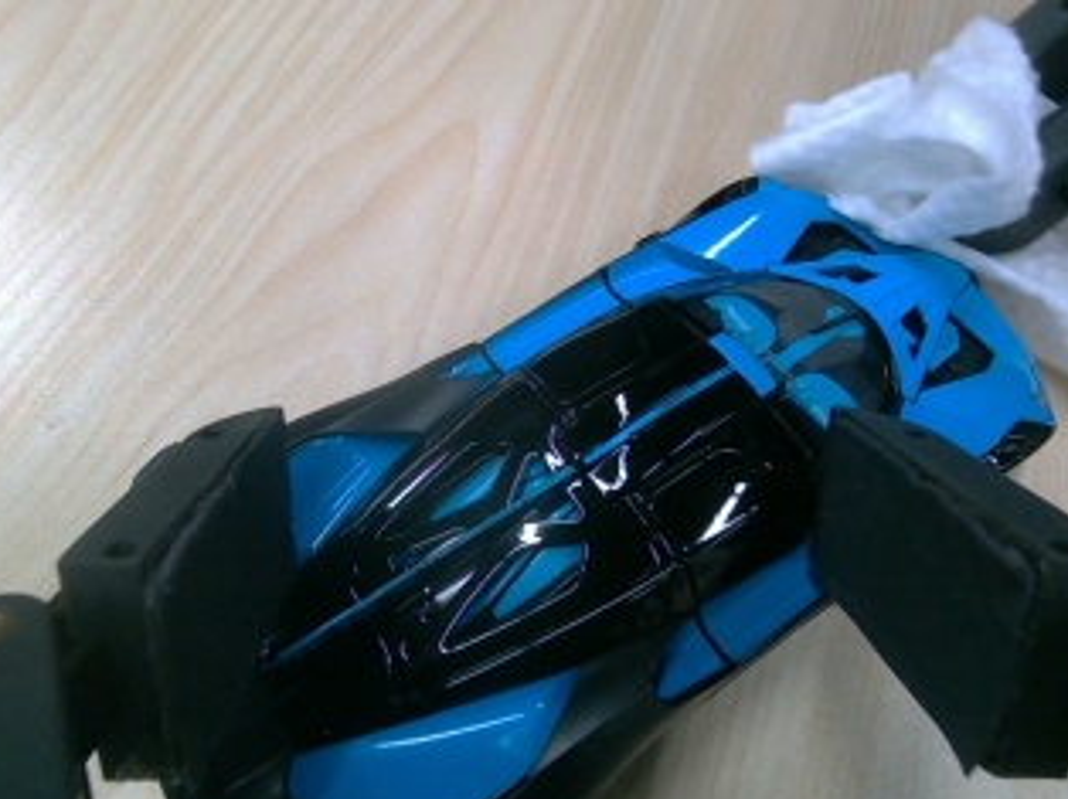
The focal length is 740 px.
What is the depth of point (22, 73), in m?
0.191
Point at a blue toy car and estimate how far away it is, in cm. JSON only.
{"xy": [556, 494], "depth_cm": 9.9}
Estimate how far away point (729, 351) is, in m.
0.103
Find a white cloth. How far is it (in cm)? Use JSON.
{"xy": [916, 147], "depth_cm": 11.0}
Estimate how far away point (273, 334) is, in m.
0.151
